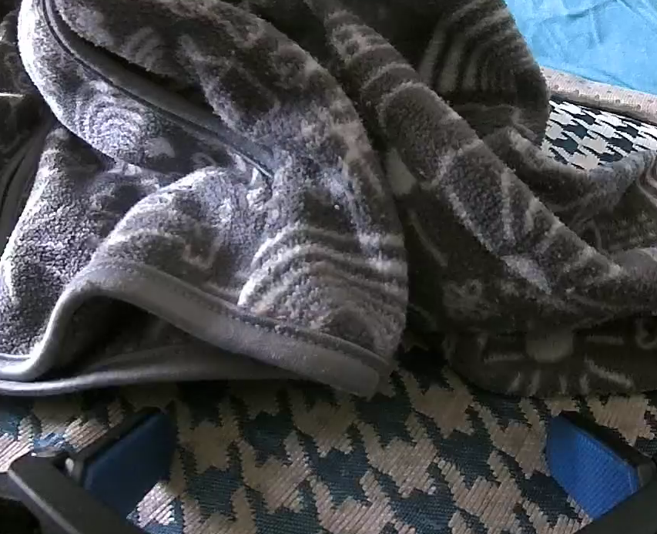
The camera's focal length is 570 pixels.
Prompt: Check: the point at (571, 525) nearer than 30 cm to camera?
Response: Yes.

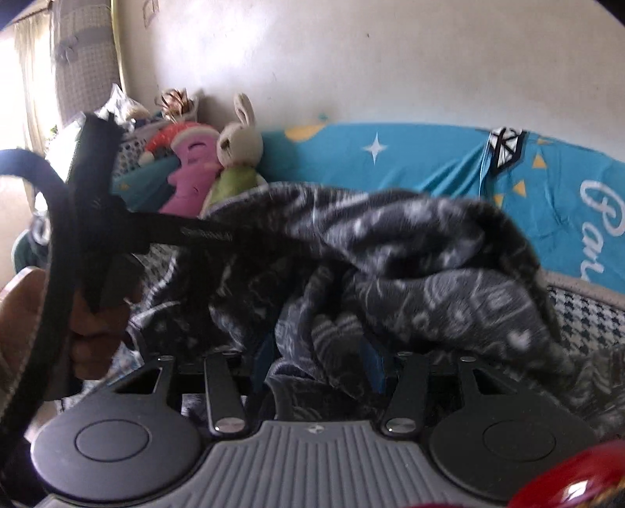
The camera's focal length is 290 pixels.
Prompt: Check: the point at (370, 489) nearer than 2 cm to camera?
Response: No.

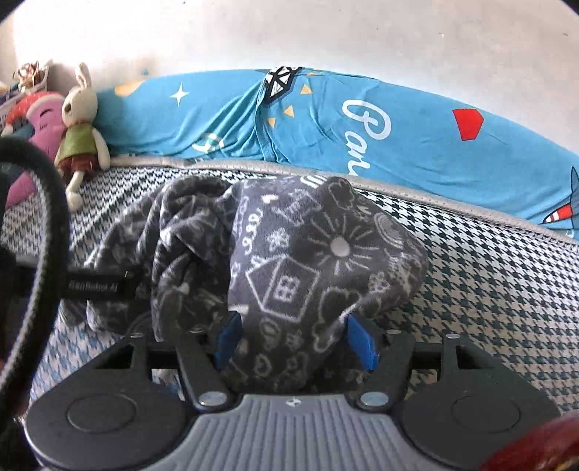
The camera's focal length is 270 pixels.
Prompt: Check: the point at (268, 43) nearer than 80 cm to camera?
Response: Yes.

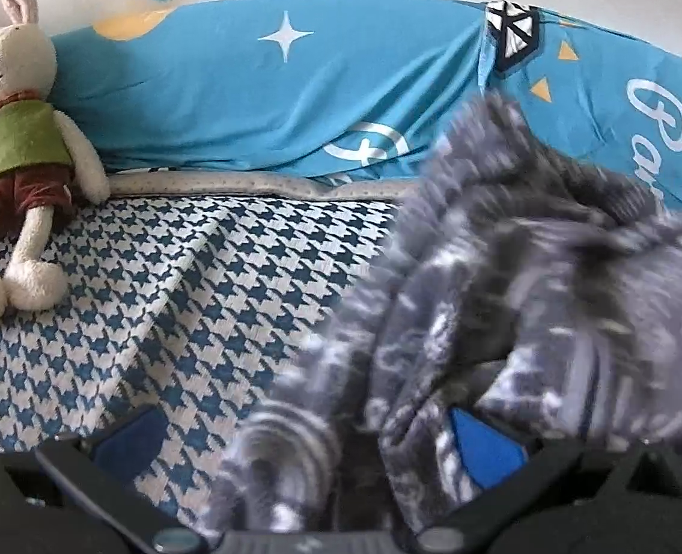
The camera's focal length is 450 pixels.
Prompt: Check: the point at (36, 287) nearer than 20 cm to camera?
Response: No.

